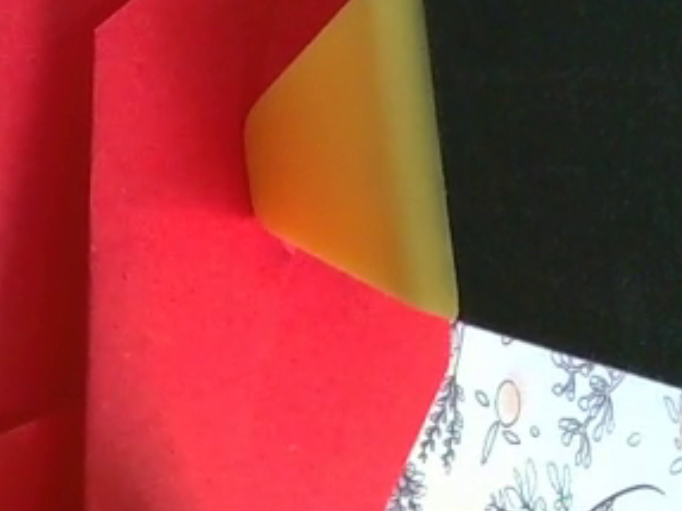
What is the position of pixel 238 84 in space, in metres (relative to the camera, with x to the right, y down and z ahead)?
(-0.014, -0.023, 0.122)

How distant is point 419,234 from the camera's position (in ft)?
0.295

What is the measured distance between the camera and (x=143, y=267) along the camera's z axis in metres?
0.111

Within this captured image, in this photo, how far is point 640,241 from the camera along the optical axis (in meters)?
0.081

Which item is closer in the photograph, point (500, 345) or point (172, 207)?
point (172, 207)

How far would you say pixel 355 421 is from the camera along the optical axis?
14.3 cm

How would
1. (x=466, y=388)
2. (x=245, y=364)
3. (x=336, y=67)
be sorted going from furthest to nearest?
(x=466, y=388)
(x=245, y=364)
(x=336, y=67)

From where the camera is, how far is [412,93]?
0.293 feet

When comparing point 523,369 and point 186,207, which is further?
point 523,369

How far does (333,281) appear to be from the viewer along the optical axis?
5.43 inches

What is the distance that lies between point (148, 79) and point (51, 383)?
0.038 m

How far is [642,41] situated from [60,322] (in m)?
0.067

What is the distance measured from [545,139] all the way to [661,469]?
17.8 cm

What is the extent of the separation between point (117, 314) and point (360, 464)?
5.3 cm

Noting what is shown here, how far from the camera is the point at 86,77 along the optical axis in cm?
10.8

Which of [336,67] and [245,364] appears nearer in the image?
[336,67]

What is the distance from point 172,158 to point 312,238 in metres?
0.021

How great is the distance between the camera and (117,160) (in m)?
0.109

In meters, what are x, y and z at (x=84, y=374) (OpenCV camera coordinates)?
(-0.030, 0.014, 0.105)

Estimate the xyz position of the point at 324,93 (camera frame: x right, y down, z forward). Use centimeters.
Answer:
(-0.2, -1.7, 10.0)

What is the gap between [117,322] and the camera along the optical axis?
4.24 inches

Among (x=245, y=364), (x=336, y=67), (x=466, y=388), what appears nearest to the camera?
(x=336, y=67)
